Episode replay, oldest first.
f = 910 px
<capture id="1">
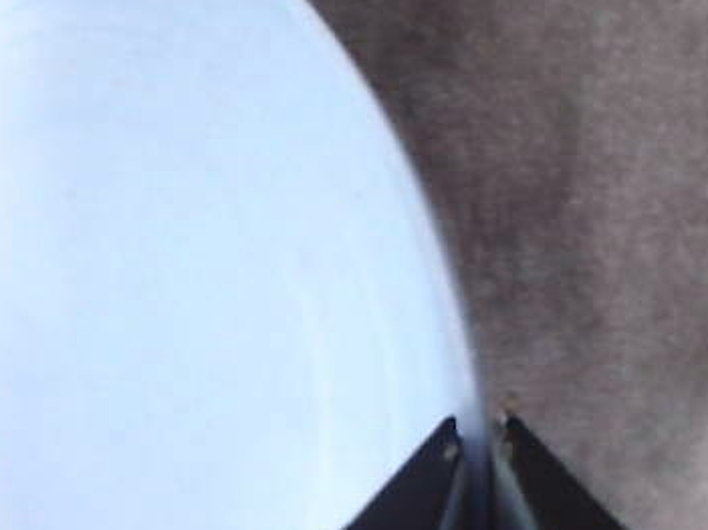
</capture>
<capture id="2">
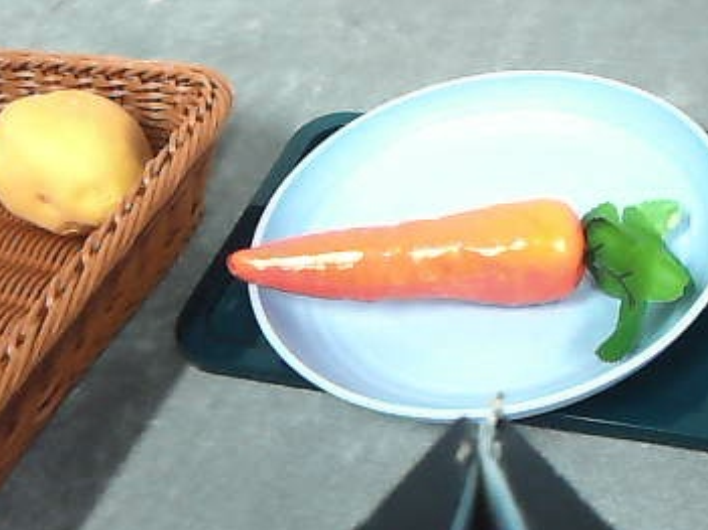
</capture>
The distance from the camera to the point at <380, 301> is 383 millimetres.
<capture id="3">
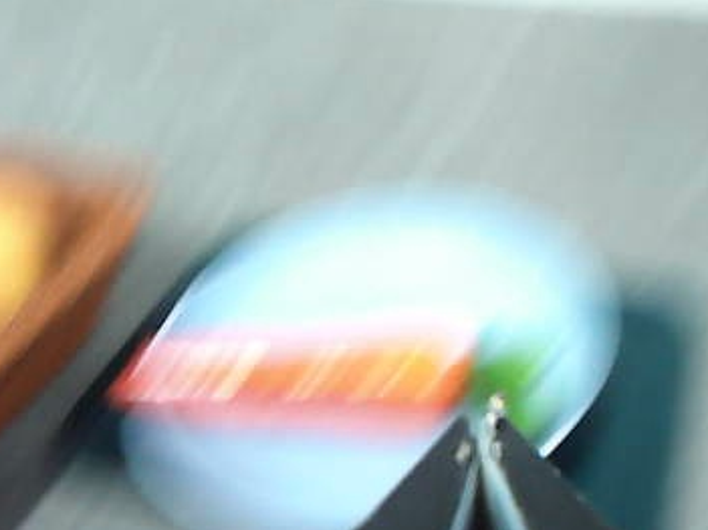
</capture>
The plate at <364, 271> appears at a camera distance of 465 millimetres.
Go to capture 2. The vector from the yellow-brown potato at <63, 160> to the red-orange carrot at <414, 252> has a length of 163 millimetres.
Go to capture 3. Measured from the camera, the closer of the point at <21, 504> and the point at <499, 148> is the point at <21, 504>.
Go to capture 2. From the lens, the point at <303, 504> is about 338 millimetres away.
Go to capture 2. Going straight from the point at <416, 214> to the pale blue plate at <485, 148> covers 47 millimetres.
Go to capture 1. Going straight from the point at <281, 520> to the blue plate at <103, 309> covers 57 millimetres.
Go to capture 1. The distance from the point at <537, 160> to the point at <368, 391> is 75 millimetres.
